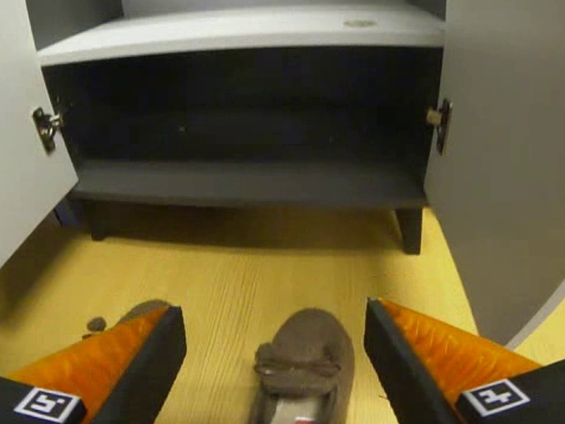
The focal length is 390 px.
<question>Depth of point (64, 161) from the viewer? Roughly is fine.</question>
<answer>Close to 453 millimetres.</answer>
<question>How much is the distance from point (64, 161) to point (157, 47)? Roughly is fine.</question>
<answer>They're about 235 millimetres apart.</answer>
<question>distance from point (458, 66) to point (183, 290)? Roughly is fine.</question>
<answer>About 445 millimetres apart.</answer>
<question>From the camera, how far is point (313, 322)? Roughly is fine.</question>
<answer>385 millimetres or so.</answer>
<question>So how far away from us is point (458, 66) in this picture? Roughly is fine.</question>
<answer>304 millimetres from the camera.</answer>
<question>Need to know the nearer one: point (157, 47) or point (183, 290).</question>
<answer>Pretty sure it's point (157, 47).</answer>
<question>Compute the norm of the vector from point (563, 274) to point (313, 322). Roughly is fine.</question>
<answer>About 257 millimetres, straight-line.</answer>
